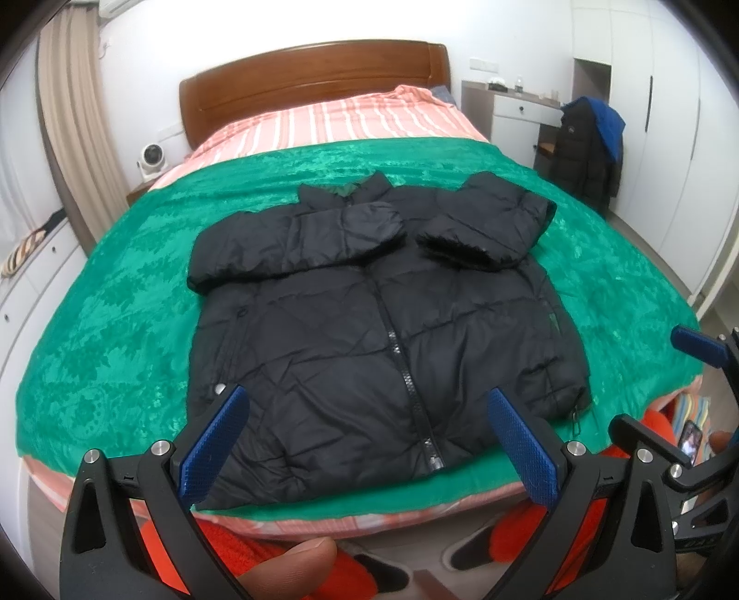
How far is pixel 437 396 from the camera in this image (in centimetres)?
25.3

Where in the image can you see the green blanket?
[115,323]

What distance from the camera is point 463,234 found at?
34.4 cm

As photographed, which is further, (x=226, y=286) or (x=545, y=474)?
(x=226, y=286)

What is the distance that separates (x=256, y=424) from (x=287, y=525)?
4.98 inches

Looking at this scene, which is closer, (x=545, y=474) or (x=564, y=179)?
(x=545, y=474)

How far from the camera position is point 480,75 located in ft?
5.357

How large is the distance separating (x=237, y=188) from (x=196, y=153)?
1.220m

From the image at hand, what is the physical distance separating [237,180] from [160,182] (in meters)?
0.774

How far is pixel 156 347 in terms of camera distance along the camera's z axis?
0.361 m

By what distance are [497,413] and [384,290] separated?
26.4 cm

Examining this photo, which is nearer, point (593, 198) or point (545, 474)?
point (545, 474)

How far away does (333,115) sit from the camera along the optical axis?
54.69 inches

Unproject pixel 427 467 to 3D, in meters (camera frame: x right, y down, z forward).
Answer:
(0.054, 0.149, 0.233)

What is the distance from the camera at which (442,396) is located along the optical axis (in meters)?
0.252

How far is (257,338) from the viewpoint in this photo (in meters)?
0.309

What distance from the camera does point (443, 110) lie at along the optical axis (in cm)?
149.0

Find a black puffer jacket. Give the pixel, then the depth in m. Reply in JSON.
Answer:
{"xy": [369, 333], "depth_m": 0.303}

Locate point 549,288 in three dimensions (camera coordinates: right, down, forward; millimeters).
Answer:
(259, -28, 351)
